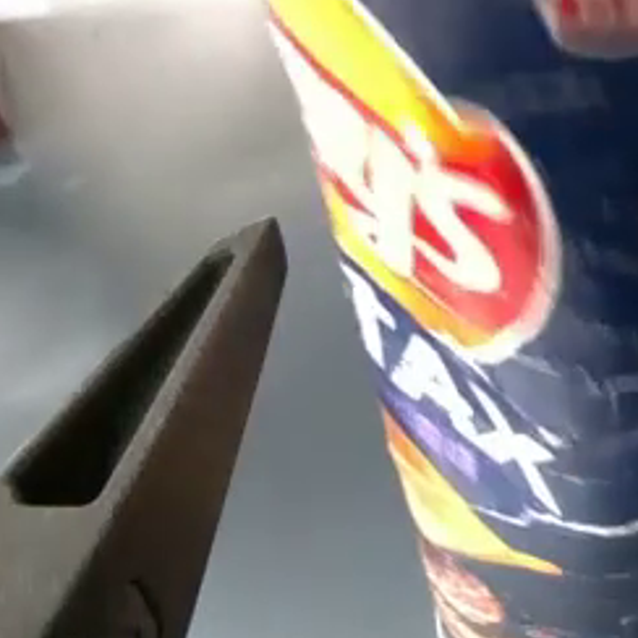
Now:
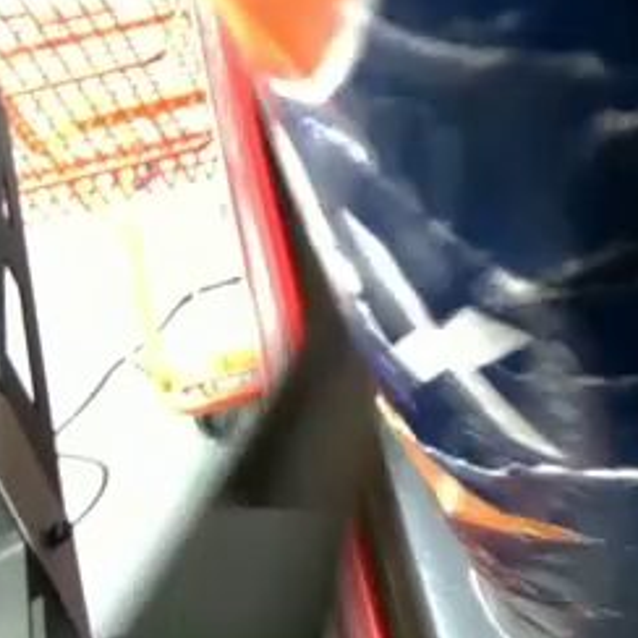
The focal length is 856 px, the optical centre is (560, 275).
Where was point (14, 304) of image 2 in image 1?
out of view
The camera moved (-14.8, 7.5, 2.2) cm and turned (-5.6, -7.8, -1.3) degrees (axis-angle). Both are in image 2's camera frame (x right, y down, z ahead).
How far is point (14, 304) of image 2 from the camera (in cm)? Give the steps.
Same point in image 1: out of view, so can't triangulate
Depth by eye: about 38.6 cm
